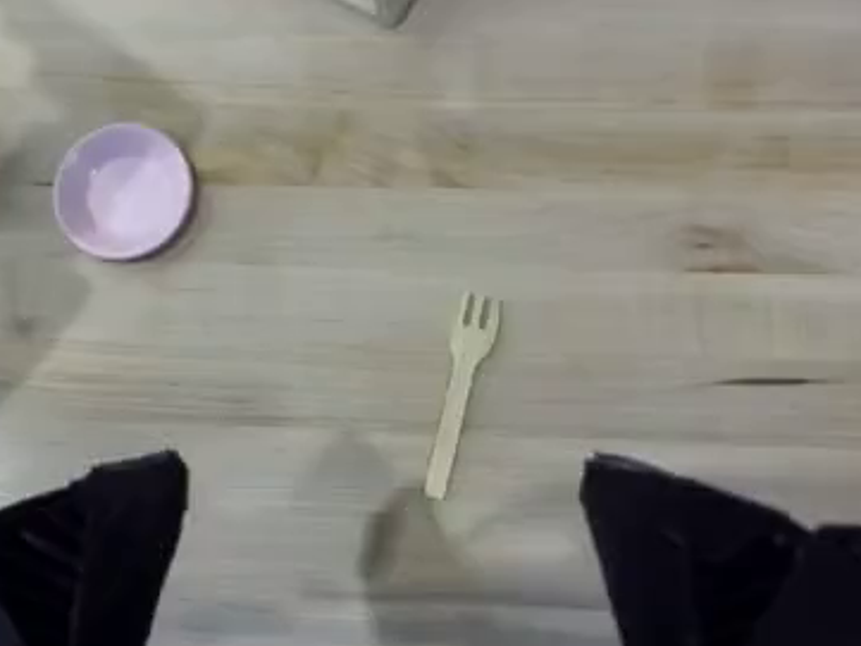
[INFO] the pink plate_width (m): 0.08
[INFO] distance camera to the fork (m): 0.47
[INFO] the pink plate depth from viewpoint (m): 0.49
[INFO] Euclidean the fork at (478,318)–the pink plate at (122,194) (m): 0.21
